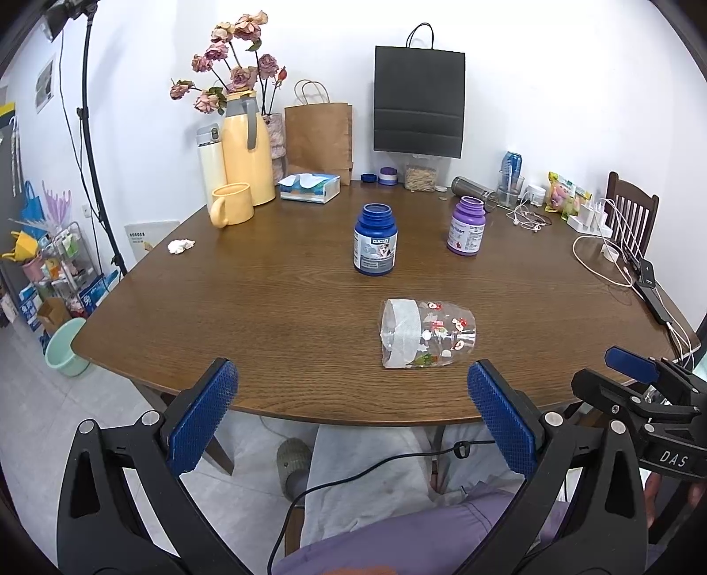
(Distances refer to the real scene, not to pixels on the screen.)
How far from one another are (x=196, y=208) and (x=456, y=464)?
3.914ft

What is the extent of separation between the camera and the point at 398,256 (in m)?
0.461

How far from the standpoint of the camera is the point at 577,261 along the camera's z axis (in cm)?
47.8

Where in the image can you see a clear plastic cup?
[427,333]

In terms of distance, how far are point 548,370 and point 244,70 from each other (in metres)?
0.867

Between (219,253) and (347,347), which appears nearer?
(347,347)

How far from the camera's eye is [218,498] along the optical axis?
2.085 feet

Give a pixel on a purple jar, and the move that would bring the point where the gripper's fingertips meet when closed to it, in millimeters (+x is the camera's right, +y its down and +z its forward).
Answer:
(465, 227), offset (198, -132, 304)

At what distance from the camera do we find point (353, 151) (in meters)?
0.813

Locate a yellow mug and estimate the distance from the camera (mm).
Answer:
(231, 204), 540 mm

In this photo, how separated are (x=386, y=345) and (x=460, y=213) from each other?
305mm

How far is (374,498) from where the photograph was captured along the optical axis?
0.246 m

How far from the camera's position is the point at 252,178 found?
613mm

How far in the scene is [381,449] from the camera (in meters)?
0.309

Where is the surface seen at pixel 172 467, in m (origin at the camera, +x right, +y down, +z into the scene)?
(-0.049, 0.051, 0.050)

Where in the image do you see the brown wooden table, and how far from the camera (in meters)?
(264, 301), 0.360 meters

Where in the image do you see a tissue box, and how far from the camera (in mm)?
(309,187), 620 mm

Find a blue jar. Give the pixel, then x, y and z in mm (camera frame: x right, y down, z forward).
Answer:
(374,239), at (33, -61, 372)

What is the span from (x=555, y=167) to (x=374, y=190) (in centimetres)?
72.4

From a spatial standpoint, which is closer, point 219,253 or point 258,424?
point 219,253

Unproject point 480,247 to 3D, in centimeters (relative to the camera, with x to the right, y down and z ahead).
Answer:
(25.7, -7.1, 49.8)

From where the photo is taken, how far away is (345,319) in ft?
1.105

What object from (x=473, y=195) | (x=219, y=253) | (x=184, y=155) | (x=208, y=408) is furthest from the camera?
(x=184, y=155)
